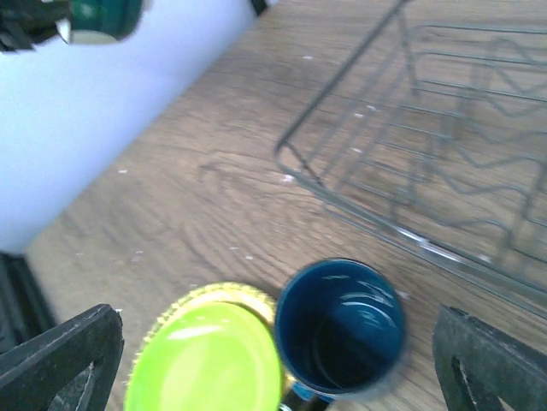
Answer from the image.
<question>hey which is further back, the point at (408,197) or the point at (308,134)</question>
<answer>The point at (308,134).</answer>
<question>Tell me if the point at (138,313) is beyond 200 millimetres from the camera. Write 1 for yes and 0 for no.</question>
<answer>1</answer>
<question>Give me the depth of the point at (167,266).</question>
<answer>About 416 millimetres.</answer>
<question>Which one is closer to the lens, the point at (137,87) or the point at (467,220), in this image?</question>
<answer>The point at (467,220).</answer>
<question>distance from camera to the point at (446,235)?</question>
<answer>About 307 millimetres.</answer>
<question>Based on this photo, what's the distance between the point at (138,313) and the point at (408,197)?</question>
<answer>About 332 millimetres.</answer>
